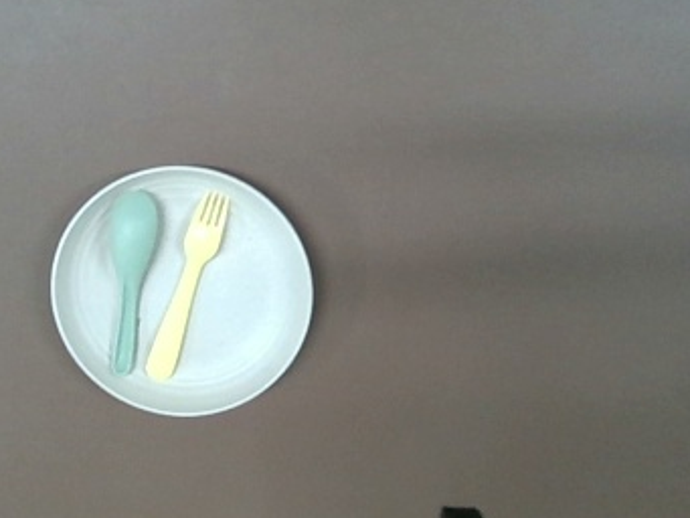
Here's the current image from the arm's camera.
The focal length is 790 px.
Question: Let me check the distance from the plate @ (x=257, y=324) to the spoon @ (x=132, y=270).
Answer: Roughly 107mm

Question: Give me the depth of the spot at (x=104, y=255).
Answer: Roughly 593mm

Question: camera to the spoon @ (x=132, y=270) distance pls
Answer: Roughly 586mm

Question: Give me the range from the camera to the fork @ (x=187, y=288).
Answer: Roughly 603mm

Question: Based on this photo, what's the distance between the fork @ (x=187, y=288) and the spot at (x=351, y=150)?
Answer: Roughly 164mm

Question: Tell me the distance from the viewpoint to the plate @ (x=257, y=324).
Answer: Roughly 617mm

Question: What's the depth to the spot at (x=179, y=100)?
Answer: Roughly 573mm

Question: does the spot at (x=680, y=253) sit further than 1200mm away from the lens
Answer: No

